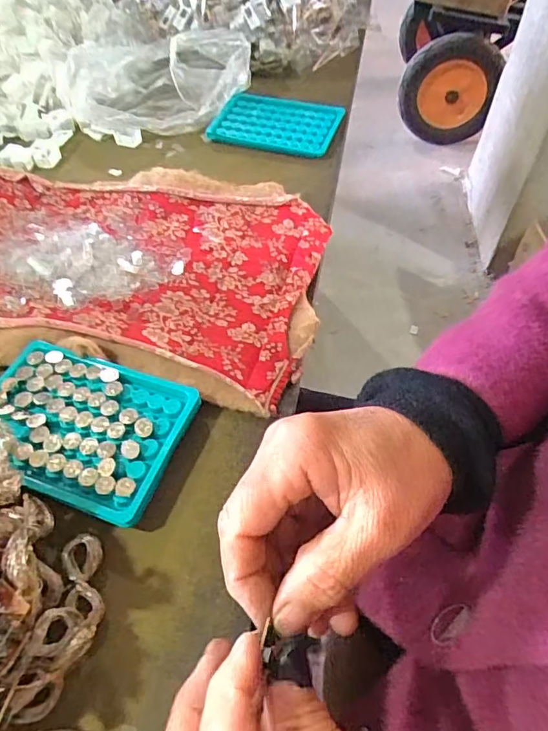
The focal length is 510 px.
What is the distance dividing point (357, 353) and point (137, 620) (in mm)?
1044

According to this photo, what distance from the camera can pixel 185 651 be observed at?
263mm

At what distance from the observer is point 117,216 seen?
17.98 inches

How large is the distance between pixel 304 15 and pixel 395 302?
0.848 m

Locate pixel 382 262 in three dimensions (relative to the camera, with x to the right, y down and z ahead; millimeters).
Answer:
(295, -281, 1400)

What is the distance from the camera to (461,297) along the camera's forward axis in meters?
1.343

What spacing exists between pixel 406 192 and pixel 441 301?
0.442m

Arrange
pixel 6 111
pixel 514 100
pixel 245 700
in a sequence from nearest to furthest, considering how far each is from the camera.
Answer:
1. pixel 245 700
2. pixel 6 111
3. pixel 514 100

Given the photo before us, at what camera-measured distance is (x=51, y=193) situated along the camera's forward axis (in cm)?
48.2

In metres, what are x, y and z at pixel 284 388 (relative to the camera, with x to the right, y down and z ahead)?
(0.007, 0.016, 0.351)

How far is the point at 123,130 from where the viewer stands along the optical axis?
54.3 cm

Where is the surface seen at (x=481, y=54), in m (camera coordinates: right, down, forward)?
(0.670, -1.002, 1.659)

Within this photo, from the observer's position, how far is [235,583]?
217 millimetres

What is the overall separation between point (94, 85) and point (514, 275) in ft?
1.641

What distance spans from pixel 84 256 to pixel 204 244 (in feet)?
0.323

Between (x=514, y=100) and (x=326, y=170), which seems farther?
(x=514, y=100)

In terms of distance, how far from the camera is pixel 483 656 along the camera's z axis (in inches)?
10.03

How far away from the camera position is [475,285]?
1367 mm

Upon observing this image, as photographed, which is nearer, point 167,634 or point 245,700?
point 245,700

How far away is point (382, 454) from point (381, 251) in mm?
1288

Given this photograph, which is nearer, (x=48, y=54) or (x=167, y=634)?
(x=167, y=634)

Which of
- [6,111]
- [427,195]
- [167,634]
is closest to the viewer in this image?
[167,634]

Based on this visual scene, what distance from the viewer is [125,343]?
364mm
